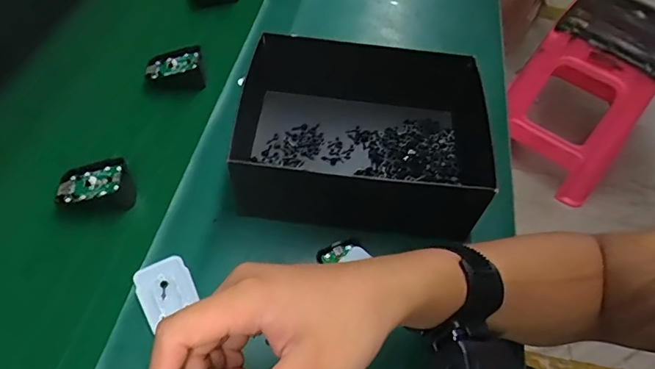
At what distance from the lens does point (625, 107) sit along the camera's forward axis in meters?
1.282

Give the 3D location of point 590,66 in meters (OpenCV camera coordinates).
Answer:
(0.724, -0.325, 1.265)

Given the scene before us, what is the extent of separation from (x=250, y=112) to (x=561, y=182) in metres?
1.287

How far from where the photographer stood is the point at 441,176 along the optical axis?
480 millimetres

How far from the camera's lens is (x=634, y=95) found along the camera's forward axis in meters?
1.242

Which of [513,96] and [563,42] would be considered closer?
[563,42]

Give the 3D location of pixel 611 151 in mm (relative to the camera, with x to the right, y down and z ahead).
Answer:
(864, -99, 1396)

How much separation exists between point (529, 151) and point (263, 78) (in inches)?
49.40

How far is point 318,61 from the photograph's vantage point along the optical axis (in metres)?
0.515

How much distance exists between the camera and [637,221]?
1582 millimetres

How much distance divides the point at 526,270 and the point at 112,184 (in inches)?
14.68

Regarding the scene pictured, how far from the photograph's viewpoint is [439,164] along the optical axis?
495mm

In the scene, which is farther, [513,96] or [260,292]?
[513,96]

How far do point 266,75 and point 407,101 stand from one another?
170 millimetres

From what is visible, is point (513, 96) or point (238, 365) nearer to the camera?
point (238, 365)

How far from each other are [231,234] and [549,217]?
1.279 m

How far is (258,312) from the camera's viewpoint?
0.768 ft

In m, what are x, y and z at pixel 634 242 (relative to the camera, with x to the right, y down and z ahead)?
(0.249, 0.047, 0.373)

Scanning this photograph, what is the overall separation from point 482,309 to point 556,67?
1.219 meters

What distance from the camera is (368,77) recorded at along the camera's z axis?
52.6 cm

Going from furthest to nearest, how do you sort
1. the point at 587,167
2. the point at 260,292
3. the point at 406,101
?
the point at 587,167 > the point at 406,101 > the point at 260,292

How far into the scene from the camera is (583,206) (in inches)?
58.32

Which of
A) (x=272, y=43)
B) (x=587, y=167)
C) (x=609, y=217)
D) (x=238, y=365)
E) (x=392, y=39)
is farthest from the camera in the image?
(x=609, y=217)
